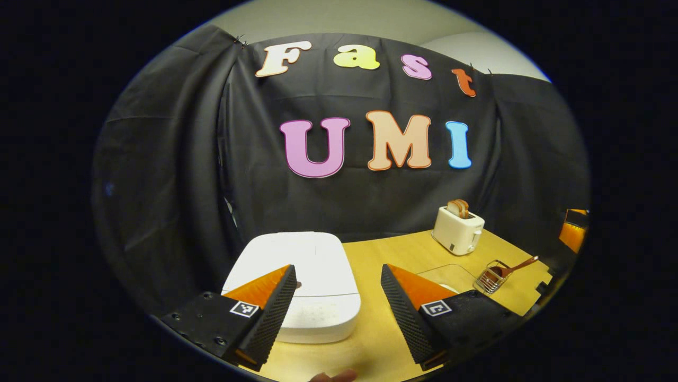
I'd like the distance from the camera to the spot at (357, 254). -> 23.3in
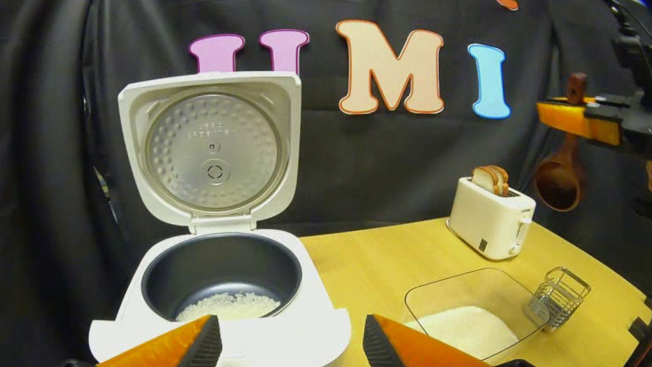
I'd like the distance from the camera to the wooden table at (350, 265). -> 22.4in
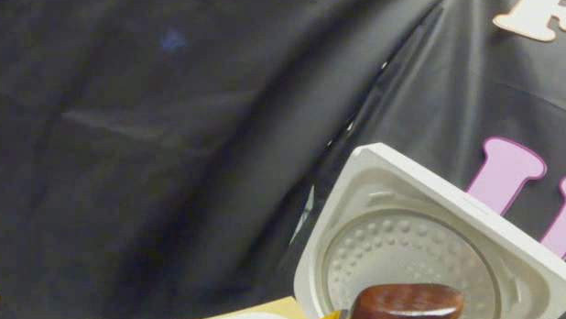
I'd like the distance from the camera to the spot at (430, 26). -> 23.1in
